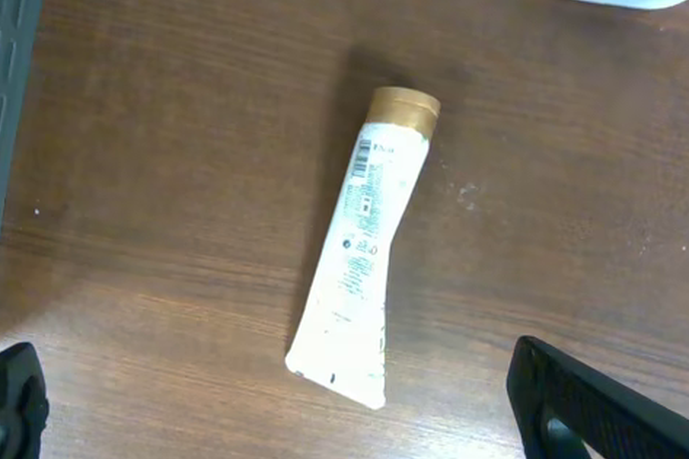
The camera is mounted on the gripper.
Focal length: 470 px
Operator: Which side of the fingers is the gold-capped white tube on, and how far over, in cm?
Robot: Right: 5.6 cm
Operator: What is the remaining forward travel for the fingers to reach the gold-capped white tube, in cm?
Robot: Approx. 19.3 cm
